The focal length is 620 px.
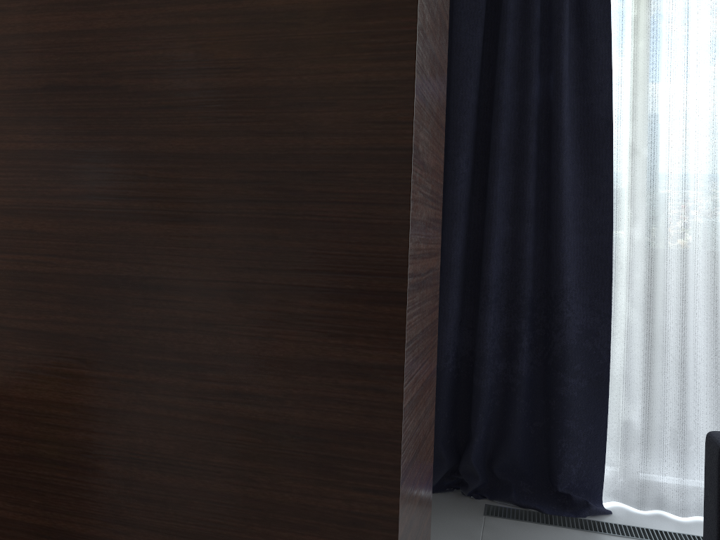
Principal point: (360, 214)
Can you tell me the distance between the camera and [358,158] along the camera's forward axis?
1.23 metres

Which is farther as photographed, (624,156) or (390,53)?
(624,156)

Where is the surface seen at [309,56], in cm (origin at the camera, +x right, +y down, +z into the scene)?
(-10, -32, 126)

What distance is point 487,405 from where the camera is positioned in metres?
2.70

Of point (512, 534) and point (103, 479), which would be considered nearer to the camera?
point (103, 479)

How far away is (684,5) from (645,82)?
359 mm

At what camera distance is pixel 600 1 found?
2.68 m

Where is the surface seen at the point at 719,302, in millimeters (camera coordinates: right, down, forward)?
(1470, 360, 2538)

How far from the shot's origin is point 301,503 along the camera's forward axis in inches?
48.2

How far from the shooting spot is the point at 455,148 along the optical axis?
2759 millimetres

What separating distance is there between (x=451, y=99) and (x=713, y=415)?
171 cm

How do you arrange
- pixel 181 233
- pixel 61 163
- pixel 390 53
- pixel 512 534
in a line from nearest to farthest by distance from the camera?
1. pixel 390 53
2. pixel 181 233
3. pixel 61 163
4. pixel 512 534

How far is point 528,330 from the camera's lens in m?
2.70

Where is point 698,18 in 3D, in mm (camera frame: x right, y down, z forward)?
(1451, -840, 2662)

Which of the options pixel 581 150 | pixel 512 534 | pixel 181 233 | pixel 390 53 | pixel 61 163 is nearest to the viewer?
pixel 390 53

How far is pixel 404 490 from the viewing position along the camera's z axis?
1221 millimetres

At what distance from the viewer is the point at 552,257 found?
106 inches

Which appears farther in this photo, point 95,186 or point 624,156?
point 624,156

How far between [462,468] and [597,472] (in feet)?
1.86

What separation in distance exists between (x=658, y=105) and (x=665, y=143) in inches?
6.7

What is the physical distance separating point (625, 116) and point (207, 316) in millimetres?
2141

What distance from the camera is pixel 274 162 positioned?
1.27 metres

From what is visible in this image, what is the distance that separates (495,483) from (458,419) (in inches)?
12.2
